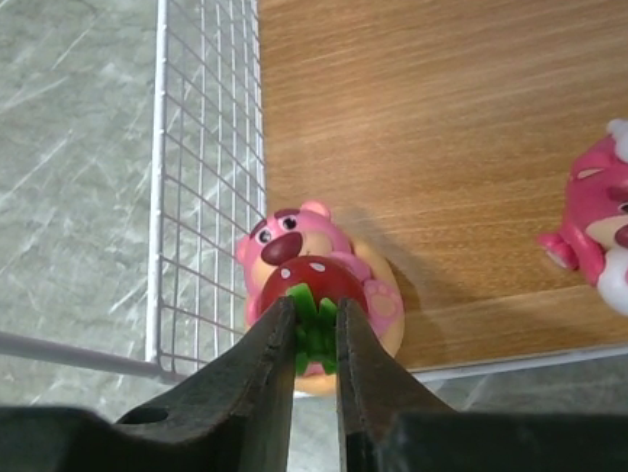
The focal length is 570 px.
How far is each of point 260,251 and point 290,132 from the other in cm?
7.8

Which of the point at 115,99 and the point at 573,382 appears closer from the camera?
the point at 573,382

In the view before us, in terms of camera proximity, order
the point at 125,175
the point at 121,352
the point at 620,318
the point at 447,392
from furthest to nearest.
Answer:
the point at 125,175 > the point at 121,352 > the point at 447,392 > the point at 620,318

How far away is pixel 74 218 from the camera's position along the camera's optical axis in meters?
0.285

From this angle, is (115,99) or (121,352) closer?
(121,352)

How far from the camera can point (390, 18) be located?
0.242 metres

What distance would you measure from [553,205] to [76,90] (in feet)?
0.827

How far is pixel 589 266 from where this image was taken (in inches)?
6.46

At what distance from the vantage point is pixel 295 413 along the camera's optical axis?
0.216 m

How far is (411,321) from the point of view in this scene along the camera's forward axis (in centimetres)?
19.8

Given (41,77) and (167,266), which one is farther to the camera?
(41,77)

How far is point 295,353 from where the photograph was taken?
5.67 inches

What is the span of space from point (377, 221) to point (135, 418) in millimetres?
151

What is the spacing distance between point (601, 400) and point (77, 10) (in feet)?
1.087

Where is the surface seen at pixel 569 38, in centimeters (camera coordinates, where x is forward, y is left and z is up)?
(21.1, -9.7, 7.5)

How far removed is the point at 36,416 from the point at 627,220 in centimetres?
14.5

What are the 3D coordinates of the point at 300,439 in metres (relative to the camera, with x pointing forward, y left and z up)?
(0.213, 0.005, -0.076)

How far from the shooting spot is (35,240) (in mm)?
290

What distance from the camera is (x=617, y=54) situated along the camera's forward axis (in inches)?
7.98

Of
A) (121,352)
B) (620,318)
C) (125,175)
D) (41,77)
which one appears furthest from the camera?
(41,77)

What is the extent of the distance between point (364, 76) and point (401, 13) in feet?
0.106

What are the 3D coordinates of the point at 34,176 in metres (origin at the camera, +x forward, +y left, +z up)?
(0.304, 0.147, 0.031)

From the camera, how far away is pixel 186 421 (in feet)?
0.239
